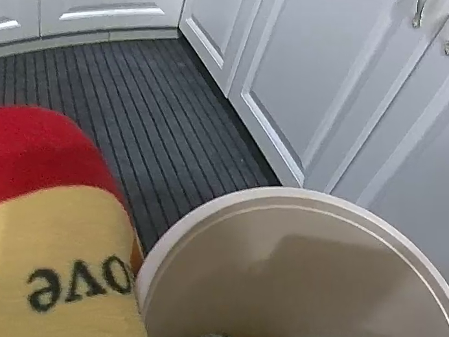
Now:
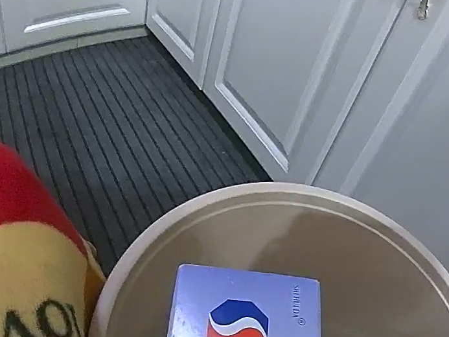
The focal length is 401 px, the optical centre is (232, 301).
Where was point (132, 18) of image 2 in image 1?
[166, 19]
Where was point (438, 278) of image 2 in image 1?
[444, 296]
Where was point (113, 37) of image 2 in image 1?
[144, 36]
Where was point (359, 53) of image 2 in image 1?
[385, 79]
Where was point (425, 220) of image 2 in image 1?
[431, 243]
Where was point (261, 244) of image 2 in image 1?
[284, 243]
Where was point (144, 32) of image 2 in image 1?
[176, 34]
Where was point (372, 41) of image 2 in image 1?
[399, 69]
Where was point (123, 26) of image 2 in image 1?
[155, 26]
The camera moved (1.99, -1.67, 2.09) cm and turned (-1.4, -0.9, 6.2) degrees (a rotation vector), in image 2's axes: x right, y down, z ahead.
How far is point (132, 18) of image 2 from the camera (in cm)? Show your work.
Match in image 1: (166, 19)
Lens distortion: too large to triangulate
Estimated depth: about 103.0 cm
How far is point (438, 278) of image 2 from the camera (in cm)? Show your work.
Match in image 1: (444, 296)
Lens distortion: too large to triangulate
Estimated depth: about 27.0 cm
